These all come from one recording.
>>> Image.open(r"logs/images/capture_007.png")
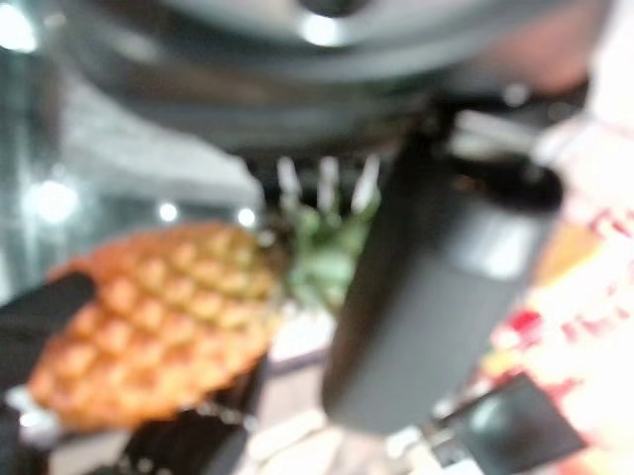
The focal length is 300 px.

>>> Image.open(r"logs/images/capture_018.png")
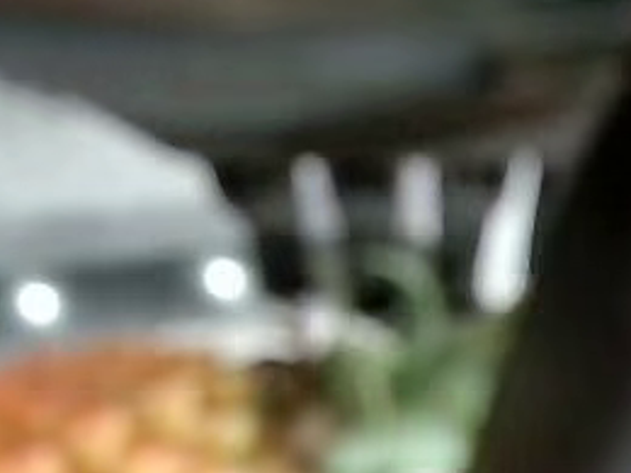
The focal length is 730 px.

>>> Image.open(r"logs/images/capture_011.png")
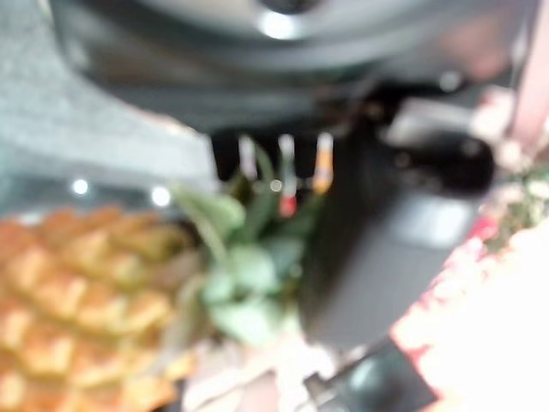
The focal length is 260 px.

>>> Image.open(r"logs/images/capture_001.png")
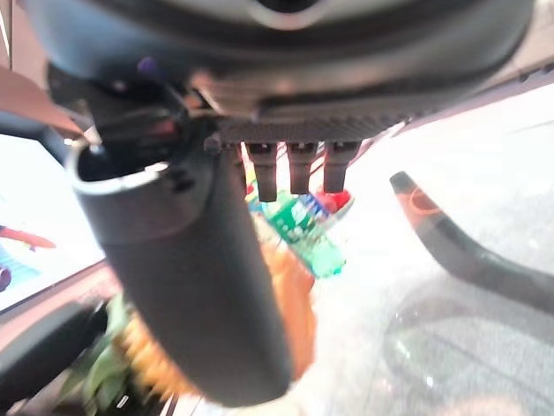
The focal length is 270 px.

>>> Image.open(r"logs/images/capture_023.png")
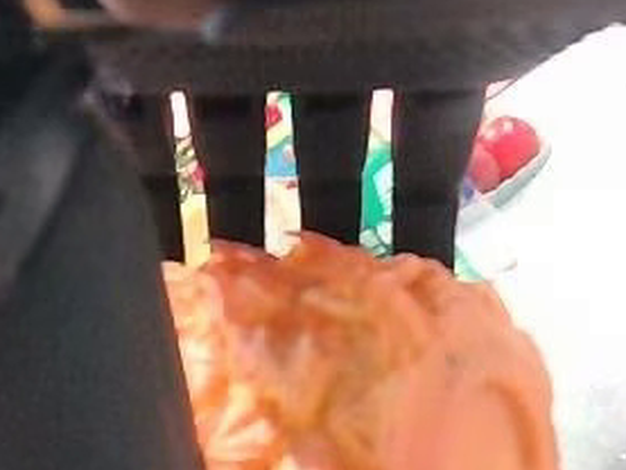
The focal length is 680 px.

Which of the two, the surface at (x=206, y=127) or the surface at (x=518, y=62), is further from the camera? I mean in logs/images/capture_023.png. the surface at (x=206, y=127)
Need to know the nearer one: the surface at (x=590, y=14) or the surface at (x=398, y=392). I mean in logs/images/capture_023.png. the surface at (x=590, y=14)
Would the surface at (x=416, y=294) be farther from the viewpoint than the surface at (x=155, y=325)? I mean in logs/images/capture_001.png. yes
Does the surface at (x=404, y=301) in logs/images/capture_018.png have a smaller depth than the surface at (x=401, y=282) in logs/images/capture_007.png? no
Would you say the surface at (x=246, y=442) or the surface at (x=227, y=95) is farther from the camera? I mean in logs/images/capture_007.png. the surface at (x=246, y=442)
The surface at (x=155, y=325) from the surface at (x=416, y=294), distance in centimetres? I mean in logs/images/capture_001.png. 20.5cm
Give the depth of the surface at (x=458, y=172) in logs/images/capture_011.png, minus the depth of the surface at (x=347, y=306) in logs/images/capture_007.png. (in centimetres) -2.1cm
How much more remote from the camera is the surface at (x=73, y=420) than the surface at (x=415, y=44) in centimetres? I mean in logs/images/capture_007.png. 7.2cm
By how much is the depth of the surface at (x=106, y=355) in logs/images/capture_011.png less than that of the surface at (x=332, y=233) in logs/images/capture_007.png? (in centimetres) 7.9cm
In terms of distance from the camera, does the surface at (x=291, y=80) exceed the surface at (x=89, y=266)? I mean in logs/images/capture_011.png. no
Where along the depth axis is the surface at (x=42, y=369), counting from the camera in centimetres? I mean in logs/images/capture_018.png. 15.5cm
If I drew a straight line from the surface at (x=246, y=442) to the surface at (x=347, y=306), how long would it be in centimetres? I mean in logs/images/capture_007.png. 12.4cm
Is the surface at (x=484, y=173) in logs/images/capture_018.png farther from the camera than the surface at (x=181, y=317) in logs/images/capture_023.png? yes
